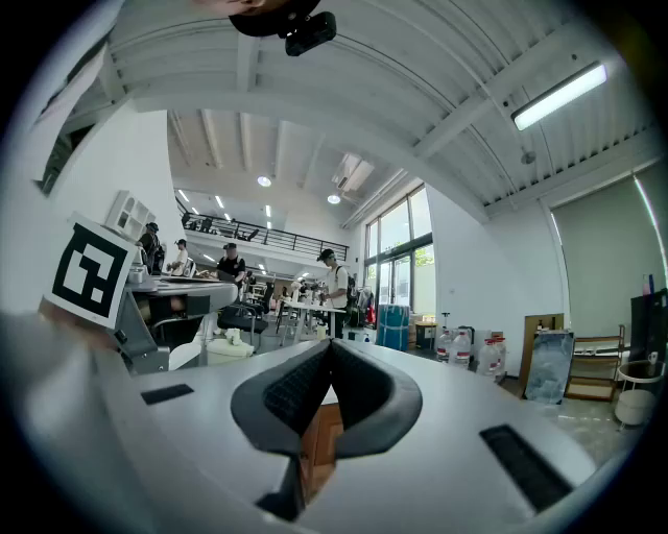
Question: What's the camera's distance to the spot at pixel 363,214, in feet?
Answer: approx. 21 ft

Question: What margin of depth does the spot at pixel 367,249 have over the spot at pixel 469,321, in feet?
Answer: approx. 14 ft

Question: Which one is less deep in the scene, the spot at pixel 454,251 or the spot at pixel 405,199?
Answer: the spot at pixel 454,251

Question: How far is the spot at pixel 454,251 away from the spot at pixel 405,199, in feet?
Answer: approx. 9 ft

